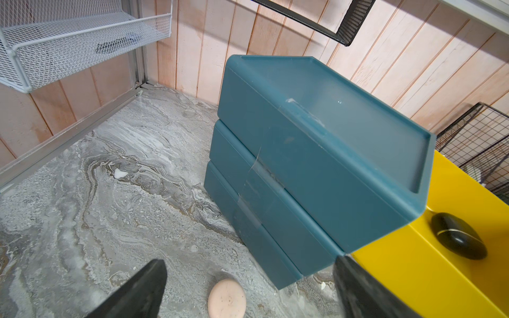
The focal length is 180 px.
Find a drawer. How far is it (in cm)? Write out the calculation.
Location: (283, 274)
Opposite edges: (205, 176), (291, 283)
Apparent size = sqrt((291 - 205)^2 + (283 - 176)^2) = 137 px
Physical size: about 19.2 cm
Distance = focal length * physical size / apparent size = 180 * 19.2 / 137 = 25.2 cm
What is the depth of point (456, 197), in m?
0.222
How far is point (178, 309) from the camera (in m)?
0.219
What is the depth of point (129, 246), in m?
0.245
